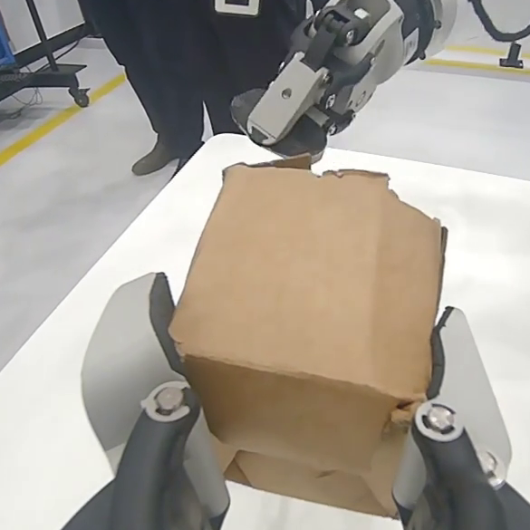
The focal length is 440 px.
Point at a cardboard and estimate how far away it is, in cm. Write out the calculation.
Pixel: (307, 308)
Endpoints: (180, 300), (429, 356)
Apparent span = √((429 - 180)² + (356 - 300)²) = 255 px
Actual span ≈ 6.5 cm
Distance from the camera = focal length · actual span / apparent span = 440 · 6.5 / 255 = 11.2 cm
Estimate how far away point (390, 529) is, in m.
0.301
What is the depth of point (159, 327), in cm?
10.2
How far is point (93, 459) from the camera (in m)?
0.329
